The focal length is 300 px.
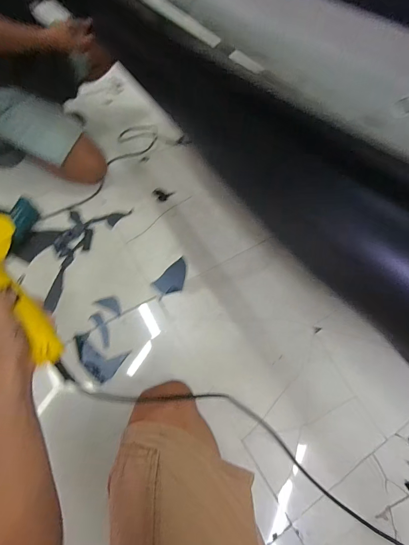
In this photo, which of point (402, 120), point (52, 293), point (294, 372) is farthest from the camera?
point (52, 293)

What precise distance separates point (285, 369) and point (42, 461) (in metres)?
0.573

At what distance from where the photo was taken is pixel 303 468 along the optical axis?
641mm

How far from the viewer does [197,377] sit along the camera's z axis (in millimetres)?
736

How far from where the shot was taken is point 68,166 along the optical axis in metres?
1.007

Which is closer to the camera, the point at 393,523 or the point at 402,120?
the point at 402,120

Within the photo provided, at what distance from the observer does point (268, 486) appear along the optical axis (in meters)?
0.625

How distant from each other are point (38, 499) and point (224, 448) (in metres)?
0.445

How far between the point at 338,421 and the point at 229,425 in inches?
9.79

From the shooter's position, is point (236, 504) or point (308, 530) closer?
point (236, 504)

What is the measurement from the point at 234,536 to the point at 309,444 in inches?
14.05

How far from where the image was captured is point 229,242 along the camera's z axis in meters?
0.933

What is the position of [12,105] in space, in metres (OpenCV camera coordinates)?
(-0.609, -0.530, 0.938)

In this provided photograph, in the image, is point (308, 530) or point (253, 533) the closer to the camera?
point (253, 533)

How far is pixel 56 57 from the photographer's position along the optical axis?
38.88 inches

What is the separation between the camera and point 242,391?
28.59 inches

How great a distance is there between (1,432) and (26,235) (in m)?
0.785

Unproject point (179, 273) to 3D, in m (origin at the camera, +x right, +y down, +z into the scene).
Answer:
(-0.078, 0.003, 0.908)

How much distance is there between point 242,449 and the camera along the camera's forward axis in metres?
0.660

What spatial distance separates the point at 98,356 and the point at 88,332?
0.074 meters

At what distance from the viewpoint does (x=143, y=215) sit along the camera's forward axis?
1.033m

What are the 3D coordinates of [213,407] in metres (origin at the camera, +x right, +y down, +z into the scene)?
(0.021, 0.313, 0.685)

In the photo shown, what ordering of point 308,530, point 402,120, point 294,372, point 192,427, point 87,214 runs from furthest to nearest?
point 87,214, point 294,372, point 308,530, point 192,427, point 402,120
